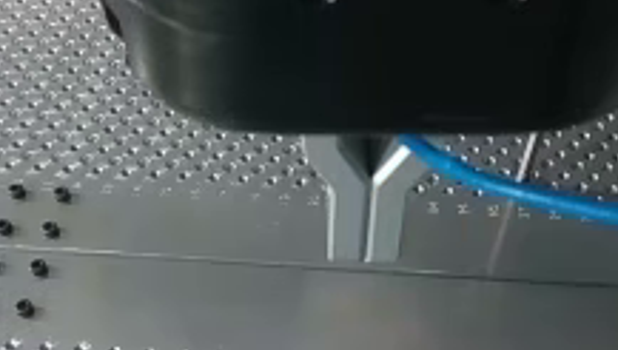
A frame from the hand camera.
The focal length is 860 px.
I wonder if the spot at (499, 334) is further away from the camera than the spot at (155, 106). no
What depth does the camera see the spot at (539, 138) at (cm)? No need to be exact. 58 centimeters
camera to the spot at (234, 223) distance pls
(Unit: cm) No need to be exact. 56 centimeters
What's the length of the vector from the spot at (596, 157) to the spot at (249, 186) (cm)? No need to be exact. 24 centimeters
